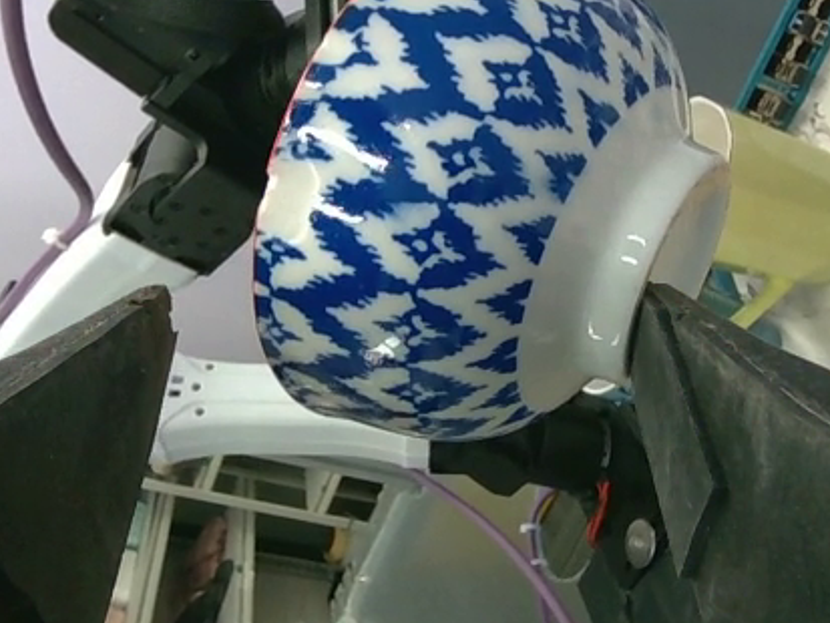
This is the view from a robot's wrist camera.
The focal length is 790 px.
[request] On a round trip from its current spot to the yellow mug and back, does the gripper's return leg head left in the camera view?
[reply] yes
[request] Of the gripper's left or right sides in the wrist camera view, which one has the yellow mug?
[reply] right
